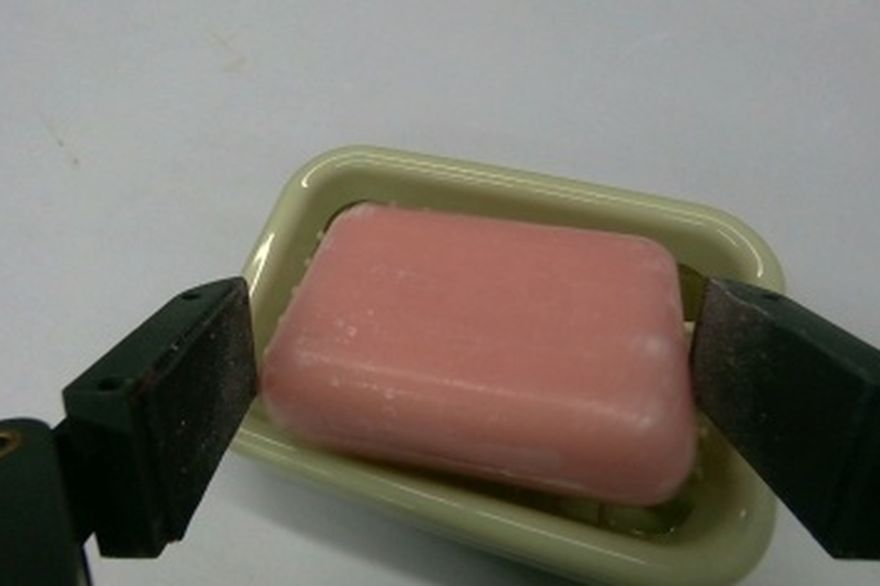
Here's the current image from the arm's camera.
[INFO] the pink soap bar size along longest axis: 0.073 m
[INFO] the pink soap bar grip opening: 0.052 m
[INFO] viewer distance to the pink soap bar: 0.104 m
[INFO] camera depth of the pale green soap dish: 0.098 m
